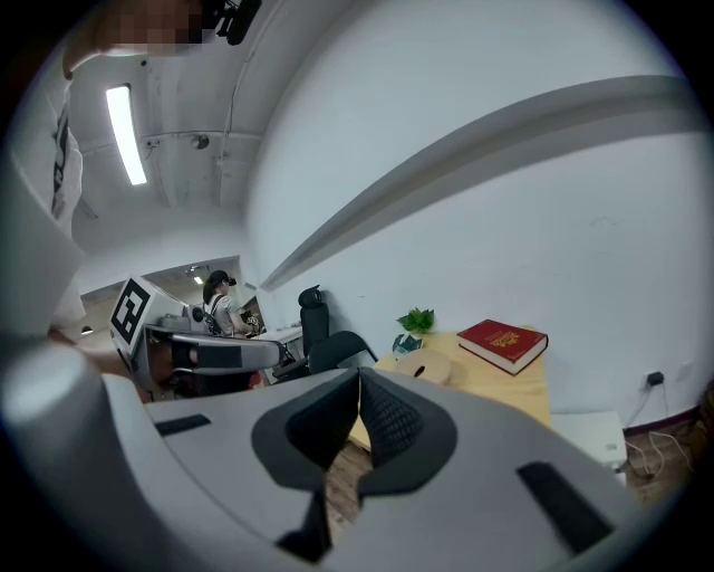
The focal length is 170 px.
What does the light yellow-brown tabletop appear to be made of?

Light-coloured wood

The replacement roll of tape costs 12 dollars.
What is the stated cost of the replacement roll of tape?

12 dollars

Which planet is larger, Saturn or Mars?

Saturn is larger

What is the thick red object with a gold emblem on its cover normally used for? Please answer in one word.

Reading

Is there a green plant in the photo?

Yes, there is a green plant in view.

Where along the depth axis is the surface at (358,238), counting from the camera? Tell me briefly.

Depth: 1.048 m.

Check: the spot at pixel (425,368) nearer than 0.7 m to camera? (yes/no)

yes

